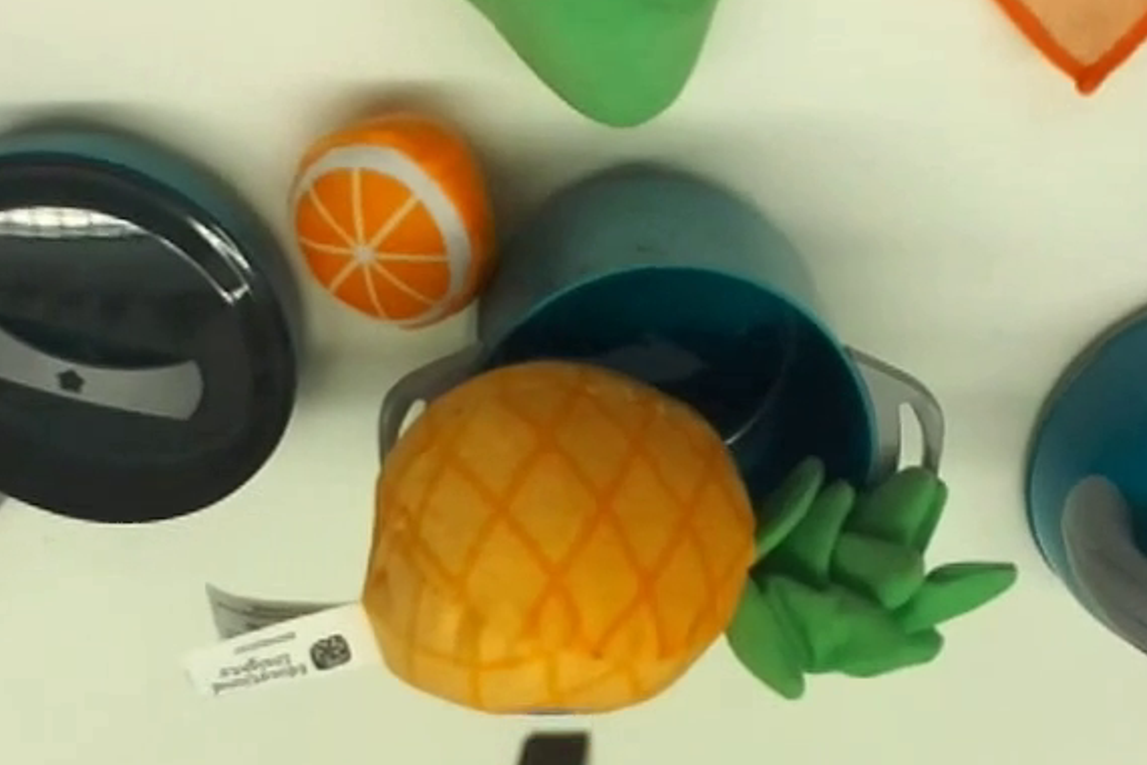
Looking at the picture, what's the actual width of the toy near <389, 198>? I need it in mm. 52 millimeters
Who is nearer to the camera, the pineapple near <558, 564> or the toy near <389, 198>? the pineapple
